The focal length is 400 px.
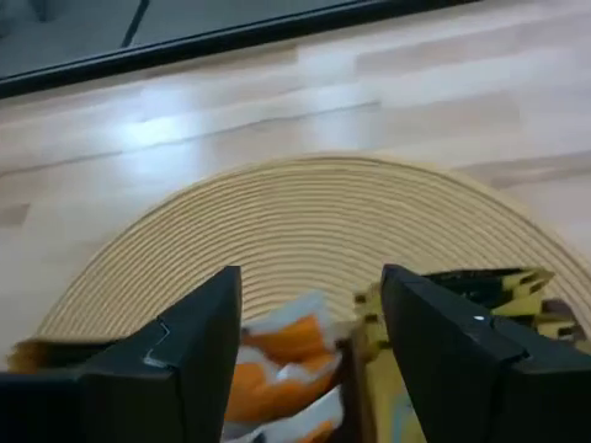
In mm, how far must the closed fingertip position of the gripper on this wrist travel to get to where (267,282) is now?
151

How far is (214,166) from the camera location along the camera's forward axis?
0.330 metres

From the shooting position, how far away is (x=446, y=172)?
0.285 meters

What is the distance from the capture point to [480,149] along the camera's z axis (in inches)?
11.51

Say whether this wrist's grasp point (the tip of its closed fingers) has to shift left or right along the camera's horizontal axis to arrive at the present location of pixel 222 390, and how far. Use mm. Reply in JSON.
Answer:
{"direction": "left", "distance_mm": 22}

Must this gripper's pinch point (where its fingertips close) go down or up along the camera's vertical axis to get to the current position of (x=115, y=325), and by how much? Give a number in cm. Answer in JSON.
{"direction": "down", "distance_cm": 5.0}

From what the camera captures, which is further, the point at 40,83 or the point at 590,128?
the point at 40,83

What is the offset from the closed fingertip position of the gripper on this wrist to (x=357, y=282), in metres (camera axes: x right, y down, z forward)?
(0.031, 0.019, 0.137)

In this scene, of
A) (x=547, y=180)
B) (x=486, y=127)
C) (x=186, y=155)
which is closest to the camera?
(x=547, y=180)

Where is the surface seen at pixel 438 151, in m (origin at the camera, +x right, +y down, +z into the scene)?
(0.105, -0.051, 0.298)

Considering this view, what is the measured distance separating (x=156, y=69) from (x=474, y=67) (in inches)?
12.63

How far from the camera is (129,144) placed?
0.368m

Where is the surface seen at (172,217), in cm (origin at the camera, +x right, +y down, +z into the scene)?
(-9.4, -0.3, 30.3)

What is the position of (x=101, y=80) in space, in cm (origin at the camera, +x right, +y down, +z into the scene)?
(-22.0, -15.9, 44.4)

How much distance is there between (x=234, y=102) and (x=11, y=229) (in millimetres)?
224

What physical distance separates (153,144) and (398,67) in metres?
0.233

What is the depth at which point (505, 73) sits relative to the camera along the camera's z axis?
13.15 inches

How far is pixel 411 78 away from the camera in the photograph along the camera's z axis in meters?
0.352

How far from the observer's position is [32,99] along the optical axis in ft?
1.478

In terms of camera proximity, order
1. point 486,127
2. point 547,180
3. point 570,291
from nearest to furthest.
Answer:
point 570,291 < point 547,180 < point 486,127

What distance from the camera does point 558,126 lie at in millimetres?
293

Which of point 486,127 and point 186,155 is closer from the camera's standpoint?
point 486,127

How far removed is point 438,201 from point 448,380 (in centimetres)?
21.1

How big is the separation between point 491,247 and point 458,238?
0.019 metres

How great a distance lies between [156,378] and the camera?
0.171 feet

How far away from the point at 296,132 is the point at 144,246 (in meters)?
0.152

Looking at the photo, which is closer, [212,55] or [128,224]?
[128,224]
